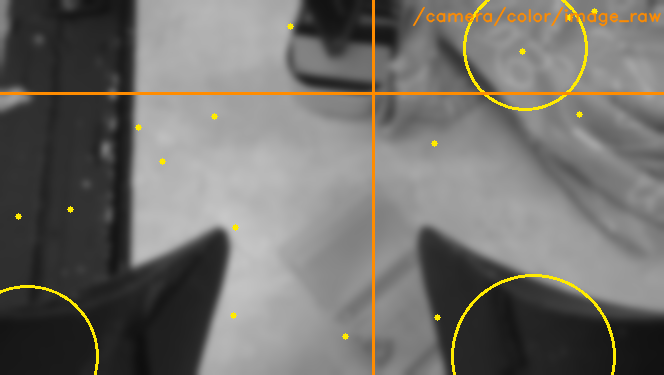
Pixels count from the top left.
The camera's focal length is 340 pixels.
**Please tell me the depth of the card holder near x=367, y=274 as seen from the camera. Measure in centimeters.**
about 28.5 cm

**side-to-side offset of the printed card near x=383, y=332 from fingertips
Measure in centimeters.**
4.5 cm right

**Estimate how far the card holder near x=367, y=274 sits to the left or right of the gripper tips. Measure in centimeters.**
3.4 cm right

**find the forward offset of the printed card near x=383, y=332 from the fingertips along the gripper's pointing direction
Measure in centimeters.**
about 0.6 cm

